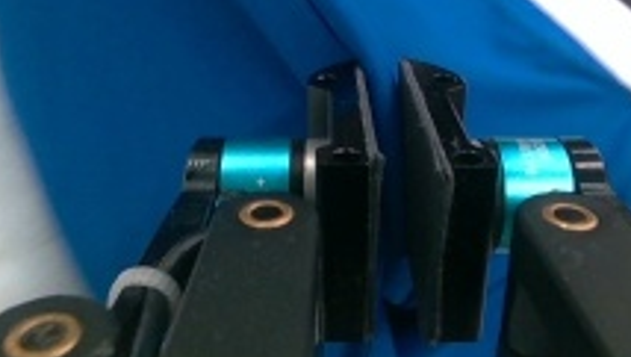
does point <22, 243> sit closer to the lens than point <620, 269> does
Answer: no
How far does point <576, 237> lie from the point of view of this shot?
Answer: ~0.072 m
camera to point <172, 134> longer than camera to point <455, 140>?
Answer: yes
